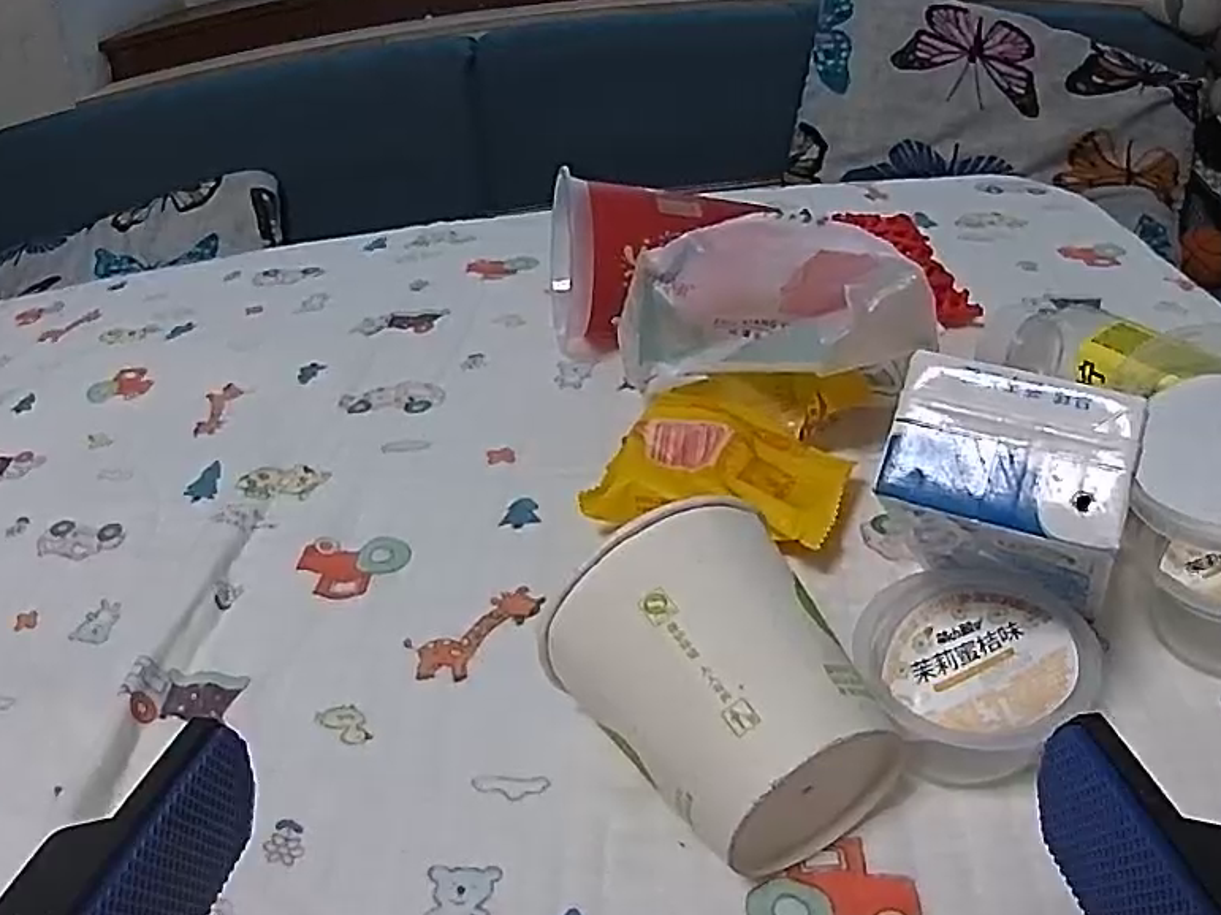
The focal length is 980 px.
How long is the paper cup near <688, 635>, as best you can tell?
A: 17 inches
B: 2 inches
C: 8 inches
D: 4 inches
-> D
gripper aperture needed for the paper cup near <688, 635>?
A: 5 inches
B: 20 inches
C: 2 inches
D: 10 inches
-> C
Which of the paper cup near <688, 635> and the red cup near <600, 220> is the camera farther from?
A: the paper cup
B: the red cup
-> B
